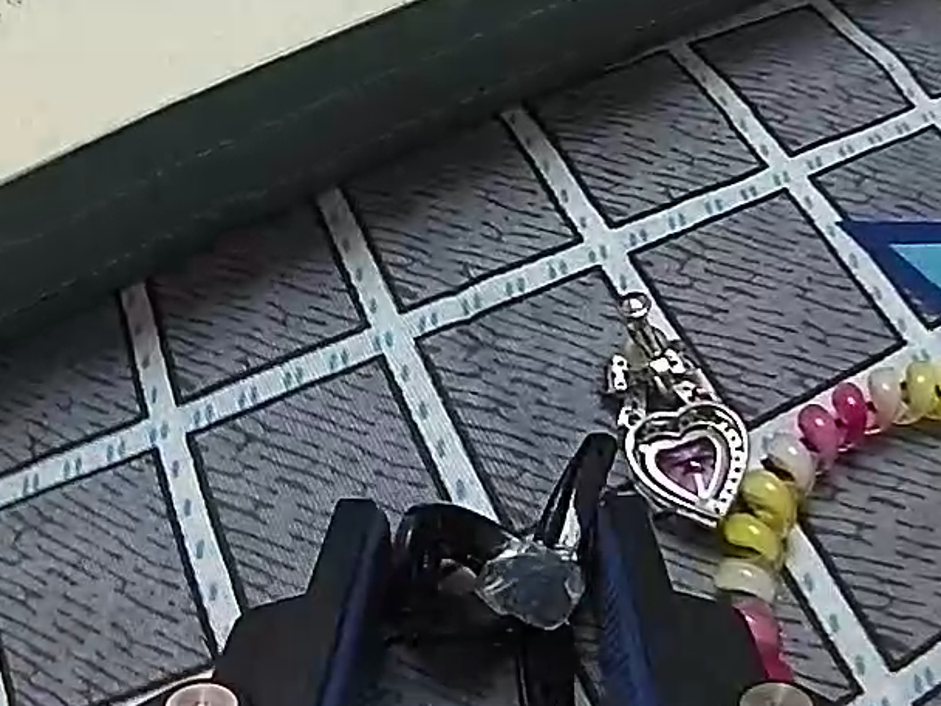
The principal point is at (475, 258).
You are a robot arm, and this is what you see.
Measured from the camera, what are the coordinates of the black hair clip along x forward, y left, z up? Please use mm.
115, 3, -37
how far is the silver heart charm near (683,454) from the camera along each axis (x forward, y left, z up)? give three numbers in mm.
136, -28, -25
